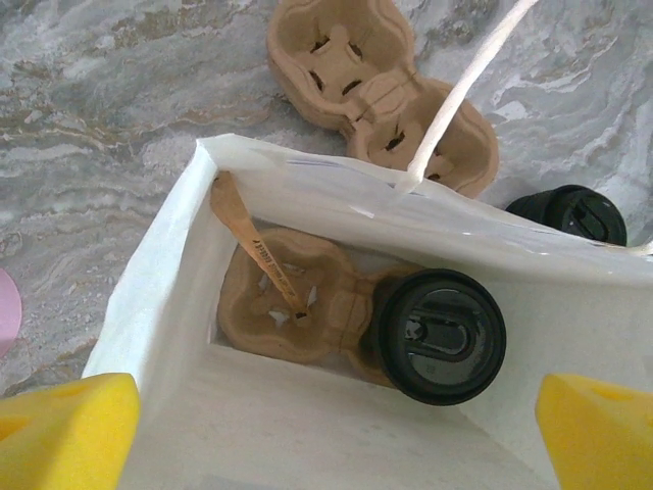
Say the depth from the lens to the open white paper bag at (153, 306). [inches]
5.0 in

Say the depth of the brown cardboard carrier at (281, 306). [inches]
14.5 in

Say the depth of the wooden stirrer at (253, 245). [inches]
8.5 in

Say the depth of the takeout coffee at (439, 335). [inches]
9.9 in

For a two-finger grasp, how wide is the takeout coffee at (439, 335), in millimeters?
86 mm

